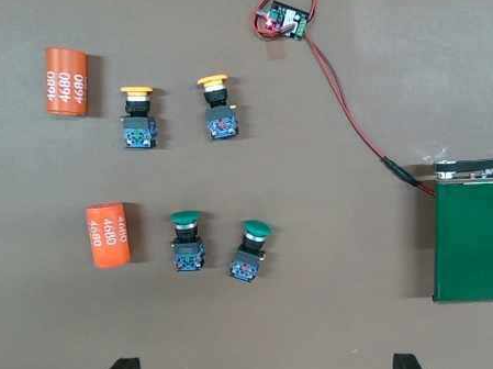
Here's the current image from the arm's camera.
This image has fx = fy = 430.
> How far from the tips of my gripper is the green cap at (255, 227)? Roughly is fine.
0.40 m
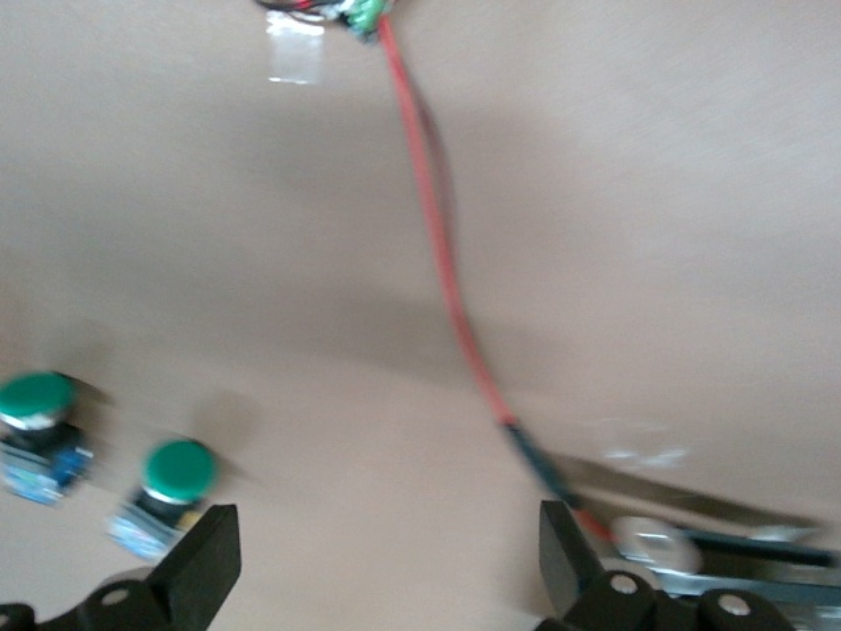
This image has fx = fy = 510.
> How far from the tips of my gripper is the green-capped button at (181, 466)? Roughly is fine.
0.19 m
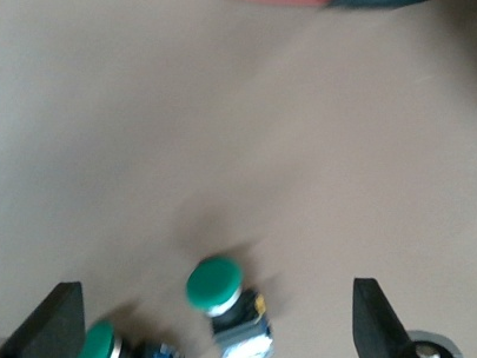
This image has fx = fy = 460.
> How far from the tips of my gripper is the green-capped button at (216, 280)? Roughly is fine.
0.14 m
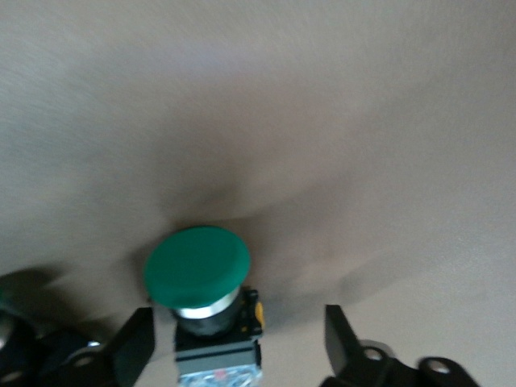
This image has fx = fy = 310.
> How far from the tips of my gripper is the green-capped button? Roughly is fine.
0.06 m
